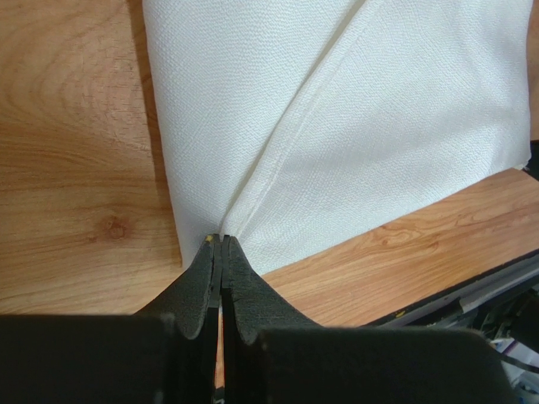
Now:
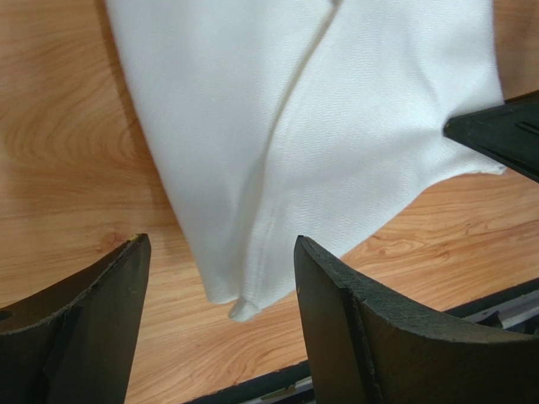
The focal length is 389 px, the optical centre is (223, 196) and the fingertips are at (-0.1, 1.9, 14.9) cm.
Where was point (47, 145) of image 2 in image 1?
[32, 90]
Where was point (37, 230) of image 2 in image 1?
[11, 211]
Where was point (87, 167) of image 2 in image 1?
[87, 127]
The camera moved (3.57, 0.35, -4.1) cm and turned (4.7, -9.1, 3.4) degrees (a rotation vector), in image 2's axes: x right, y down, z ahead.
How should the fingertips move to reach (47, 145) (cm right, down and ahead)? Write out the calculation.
In image 1: (32, 90)
Lens distortion: small
Corrected for the turn = (32, 90) rotated by (-4.7, 9.1, -3.4) degrees = (102, 138)
Parallax in x = 102 − 47 = 55 px
Pixels from centre = 102 − 223 = -121 px
Depth = (focal length × move right − pixels from centre × move ahead) ÷ parallax = (389 × 3.57 − (-121) × (-4.1)) ÷ 55 = (1388.73 − 496.1) ÷ 55 = 892.63 ÷ 55 = 16.2 cm
Right of the camera = (x − centre x) × depth ÷ focal length = (47 − 223) × 16.2 ÷ 389 = -7.3 cm
Down from the camera = (y − centre y) × depth ÷ focal length = (145 − 196) × 16.2 ÷ 389 = -2.1 cm
From the fingertips = (right, down, depth) − fingertips = (-7.3, -2.1, 16.2) − (-0.1, 1.9, 14.9) = (-7.2, -4.0, 1.3) cm
If I closed now, would that point be between the fingertips? no
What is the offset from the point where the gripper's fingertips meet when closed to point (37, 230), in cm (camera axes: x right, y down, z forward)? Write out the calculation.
In image 1: (11, 211)
Lens distortion: small
Corrected for the turn = (11, 211) rotated by (-4.7, 9.1, -3.4) degrees = (86, 251)
Parallax in x = 86 − 37 = 49 px
Pixels from centre = 86 − 223 = -137 px
Depth = (focal length × move right − pixels from centre × move ahead) ÷ parallax = (389 × 3.57 − (-137) × (-4.1)) ÷ 49 = (1388.73 − 561.7) ÷ 49 = 827.03 ÷ 49 = 16.9 cm
Right of the camera = (x − centre x) × depth ÷ focal length = (37 − 223) × 16.9 ÷ 389 = -8.1 cm
Down from the camera = (y − centre y) × depth ÷ focal length = (230 − 196) × 16.9 ÷ 389 = 1.5 cm
From the fingertips = (right, down, depth) − fingertips = (-8.1, 1.5, 16.9) − (-0.1, 1.9, 14.9) = (-8.0, -0.4, 2.0) cm
If I closed now, would that point be between the fingertips? no
